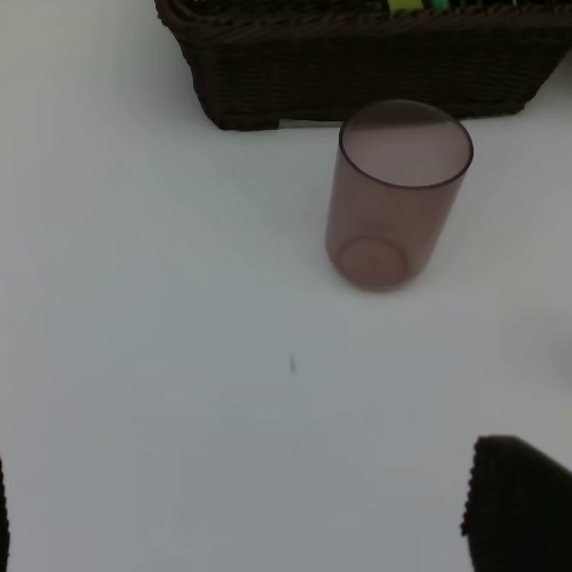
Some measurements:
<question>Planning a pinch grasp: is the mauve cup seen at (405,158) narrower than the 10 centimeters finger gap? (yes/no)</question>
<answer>Yes</answer>
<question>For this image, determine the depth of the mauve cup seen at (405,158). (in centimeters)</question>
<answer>~41 centimeters</answer>
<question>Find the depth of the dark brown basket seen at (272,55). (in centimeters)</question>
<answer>~47 centimeters</answer>
